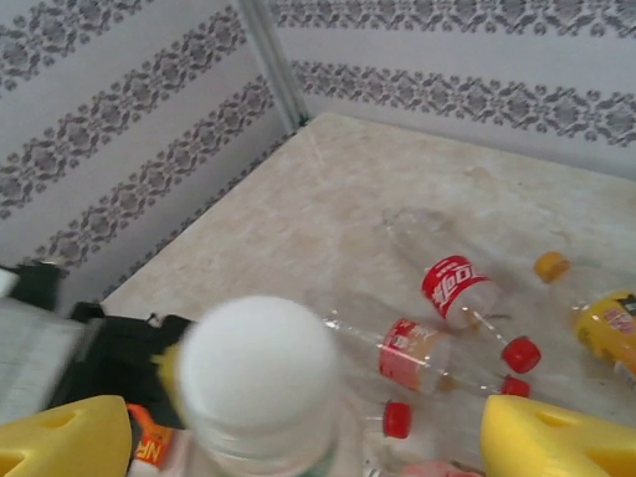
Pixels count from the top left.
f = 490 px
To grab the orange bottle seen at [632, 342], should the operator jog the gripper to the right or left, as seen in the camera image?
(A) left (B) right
B
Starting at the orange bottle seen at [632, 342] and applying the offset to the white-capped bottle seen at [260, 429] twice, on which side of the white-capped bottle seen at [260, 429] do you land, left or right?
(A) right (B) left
B
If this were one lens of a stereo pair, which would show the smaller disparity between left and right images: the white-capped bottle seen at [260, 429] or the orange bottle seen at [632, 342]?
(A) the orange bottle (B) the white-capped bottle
A
